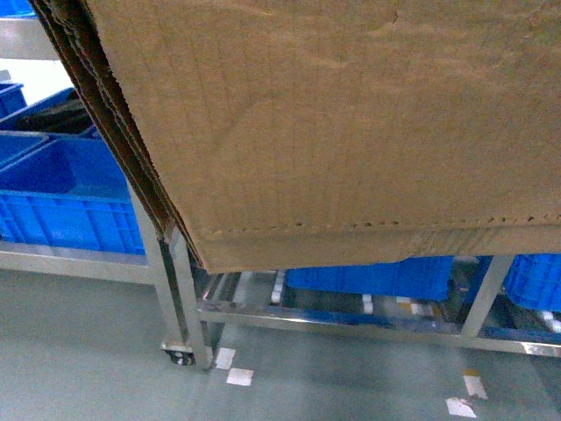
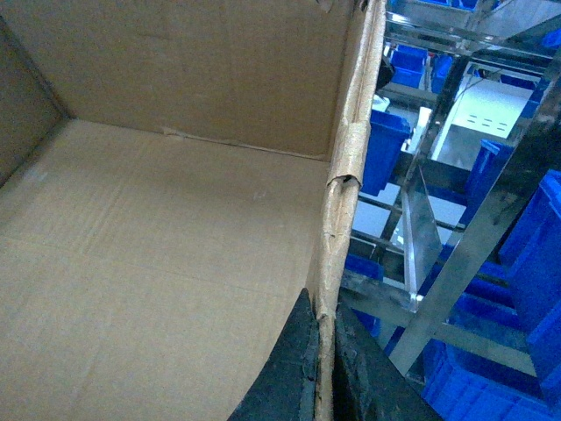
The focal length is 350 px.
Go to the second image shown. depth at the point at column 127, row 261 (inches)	11.2
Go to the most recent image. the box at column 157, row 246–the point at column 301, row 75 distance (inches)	7.1
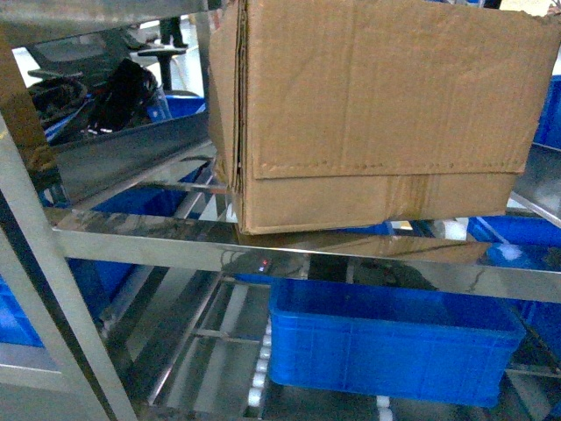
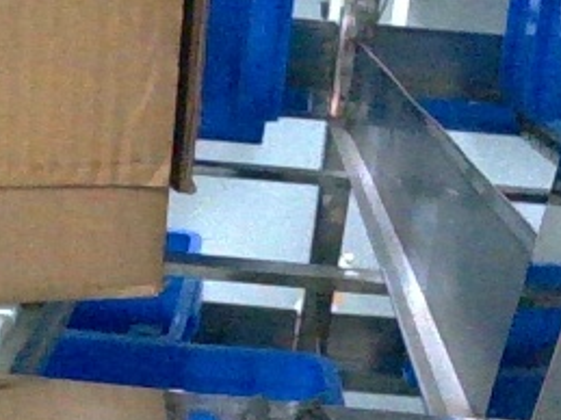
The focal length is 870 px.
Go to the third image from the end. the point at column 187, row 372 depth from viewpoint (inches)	9.5
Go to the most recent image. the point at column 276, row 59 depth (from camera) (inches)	28.3
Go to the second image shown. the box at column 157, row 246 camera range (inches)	11.5
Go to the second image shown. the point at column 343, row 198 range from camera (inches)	3.8
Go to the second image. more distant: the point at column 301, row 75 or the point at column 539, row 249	point at column 539, row 249
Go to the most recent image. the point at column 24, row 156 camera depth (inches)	12.9
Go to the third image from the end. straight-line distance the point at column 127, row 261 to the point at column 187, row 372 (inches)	4.1
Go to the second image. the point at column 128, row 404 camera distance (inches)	9.0
